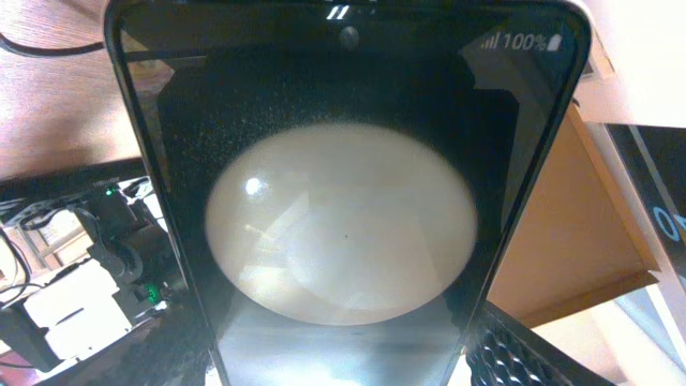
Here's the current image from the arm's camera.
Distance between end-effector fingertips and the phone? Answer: roughly 0.057 meters
